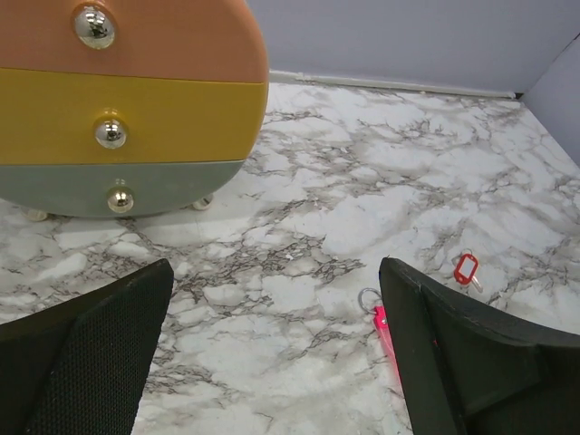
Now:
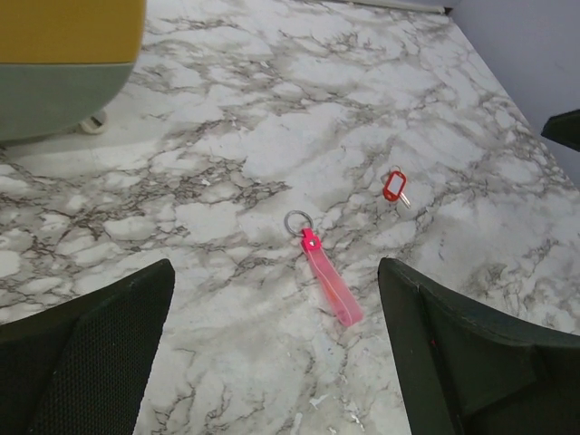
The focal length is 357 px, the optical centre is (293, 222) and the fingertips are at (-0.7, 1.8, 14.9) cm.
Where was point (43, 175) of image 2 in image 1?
[160, 243]
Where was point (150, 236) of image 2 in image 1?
[240, 303]
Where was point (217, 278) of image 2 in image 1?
[295, 348]
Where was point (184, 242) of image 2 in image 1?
[268, 311]
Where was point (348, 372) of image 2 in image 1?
out of view
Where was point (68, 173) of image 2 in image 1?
[179, 243]
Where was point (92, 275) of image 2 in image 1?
[191, 334]
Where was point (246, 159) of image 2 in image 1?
[325, 237]
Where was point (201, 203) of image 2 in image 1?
[284, 275]
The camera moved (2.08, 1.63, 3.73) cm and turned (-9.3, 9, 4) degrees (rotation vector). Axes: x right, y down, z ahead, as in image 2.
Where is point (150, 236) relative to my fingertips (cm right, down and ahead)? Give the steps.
Same point in image 1: (240, 303)
Lens distortion: small
Corrected for the turn = (240, 303) rotated by (9.3, -9, -4) degrees = (187, 251)
Disparity in x = 187 - 150 = 37 px
Pixels from centre = 187 - 293 = -106 px
Depth = (focal length * move right - pixels from centre * move ahead) / disparity = (357 * 2.08 - (-106) * 3.73) / 37 = (742.56 - (-395.38)) / 37 = 1137.94 / 37 = 30.8 cm
Right of the camera = (x - centre x) * depth / focal length = (150 - 293) * 30.8 / 357 = -12.3 cm
Down from the camera = (y - centre y) * depth / focal length = (236 - 222) * 30.8 / 357 = 1.2 cm
Offset = (right, down, depth) - fingertips = (-12.3, 1.2, 30.8) - (-0.7, 1.8, 14.9) = (-11.6, -0.6, 15.9) cm
Would closing now pinch that exact spot? no
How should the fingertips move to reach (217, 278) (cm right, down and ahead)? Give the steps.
Same point in image 1: (295, 348)
Lens distortion: small
Corrected for the turn = (295, 348) rotated by (9.3, -9, -4) degrees = (246, 288)
Disparity in x = 246 - 217 = 29 px
Pixels from centre = 246 - 293 = -47 px
Depth = (focal length * move right - pixels from centre * move ahead) / disparity = (357 * 2.08 - (-47) * 3.73) / 29 = (742.56 - (-175.31)) / 29 = 917.87 / 29 = 31.7 cm
Right of the camera = (x - centre x) * depth / focal length = (217 - 293) * 31.7 / 357 = -6.7 cm
Down from the camera = (y - centre y) * depth / focal length = (278 - 222) * 31.7 / 357 = 5.0 cm
Offset = (right, down, depth) - fingertips = (-6.7, 5.0, 31.7) - (-0.7, 1.8, 14.9) = (-6.0, 3.2, 16.8) cm
Would closing now pinch that exact spot? no
